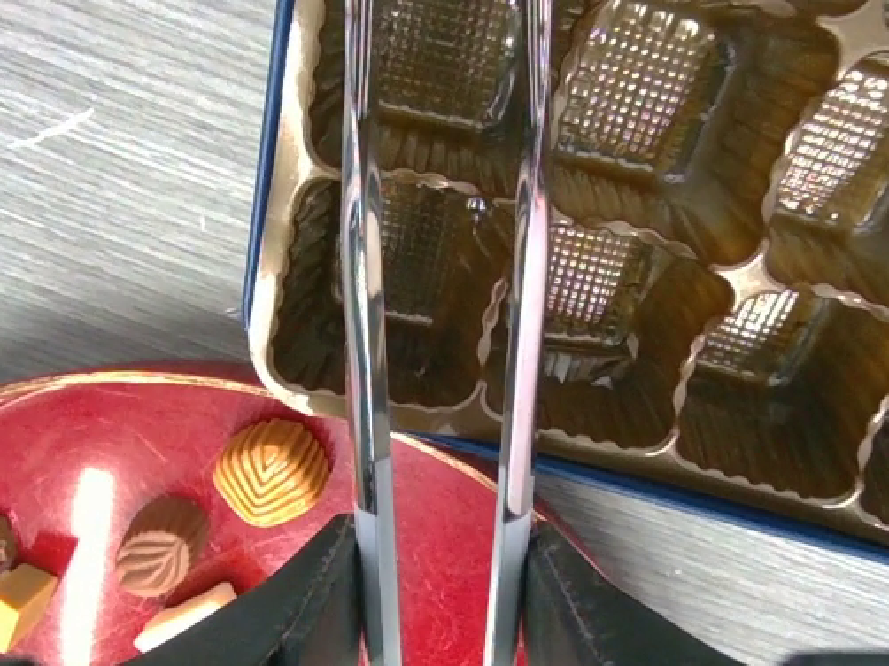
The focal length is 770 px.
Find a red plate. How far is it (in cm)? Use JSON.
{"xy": [54, 450], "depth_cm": 23.8}
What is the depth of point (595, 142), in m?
0.176
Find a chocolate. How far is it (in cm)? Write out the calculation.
Location: (163, 541)
Edges: (132, 592), (189, 500)
Apparent size = √((189 − 132)² + (592 − 500)²) = 108 px
True size ≈ 3.6 cm
Depth = focal length × true size / apparent size = 770 × 3.6 / 108 = 25.7 cm
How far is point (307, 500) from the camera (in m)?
0.218
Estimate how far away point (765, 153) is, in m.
0.147
